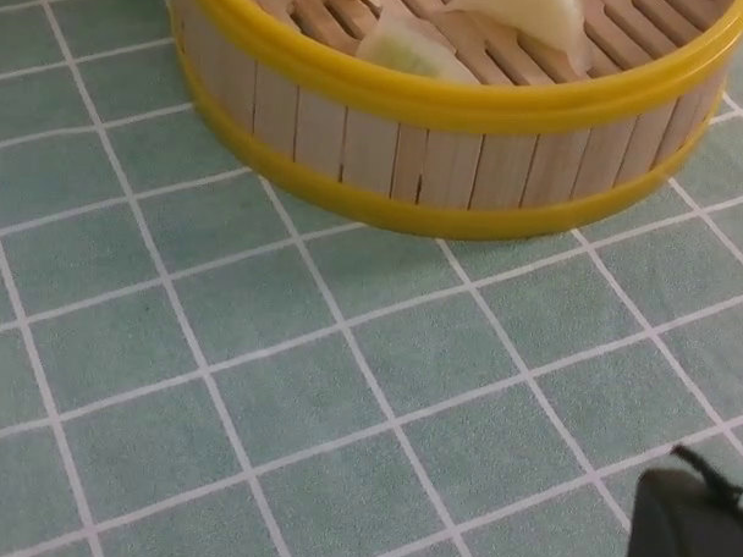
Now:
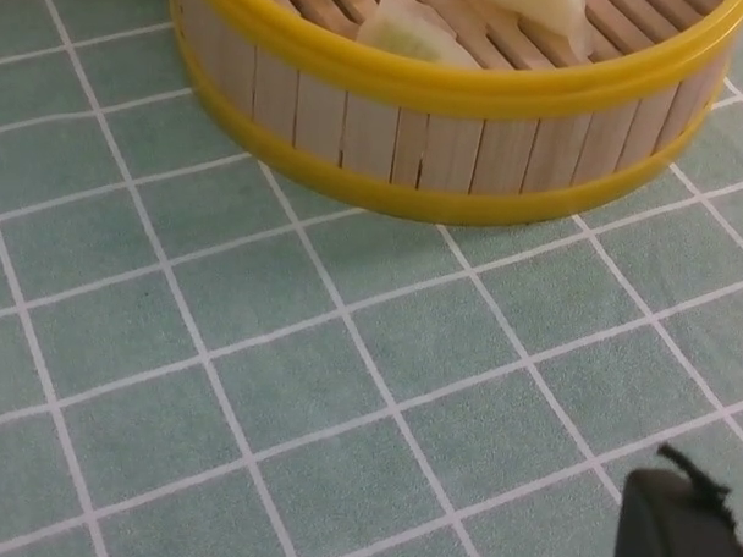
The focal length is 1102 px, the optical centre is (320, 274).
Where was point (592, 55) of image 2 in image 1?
[590, 71]
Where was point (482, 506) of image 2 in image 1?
[482, 520]
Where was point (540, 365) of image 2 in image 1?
[540, 379]
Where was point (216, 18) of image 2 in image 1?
[217, 34]
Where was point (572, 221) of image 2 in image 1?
[571, 236]
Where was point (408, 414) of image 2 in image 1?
[409, 428]
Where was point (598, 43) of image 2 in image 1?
[596, 58]
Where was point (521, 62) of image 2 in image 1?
[520, 78]
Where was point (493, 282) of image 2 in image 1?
[492, 297]
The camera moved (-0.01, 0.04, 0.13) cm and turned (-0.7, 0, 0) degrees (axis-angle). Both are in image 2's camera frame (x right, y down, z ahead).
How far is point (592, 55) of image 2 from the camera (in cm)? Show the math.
In image 1: (590, 71)
Lens distortion: small
With the camera's turn undone = (590, 71) rotated by (0.7, 0, 0) degrees = (591, 57)
Parallax in y = 57 - 55 = 2 px, too small to triangulate
Estimated depth: about 40.4 cm
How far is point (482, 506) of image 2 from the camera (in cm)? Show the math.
In image 1: (482, 520)
Lens distortion: small
With the camera's turn undone = (482, 520) rotated by (0.7, 0, 0) degrees = (482, 506)
Parallax in x = 482 - 482 = 0 px, too small to triangulate
Estimated depth: about 32.3 cm
